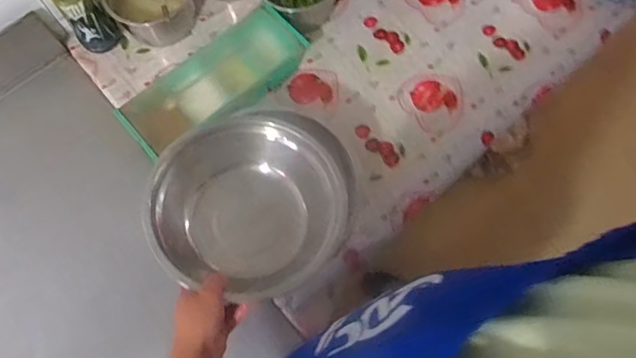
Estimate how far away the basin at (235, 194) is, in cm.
67.1
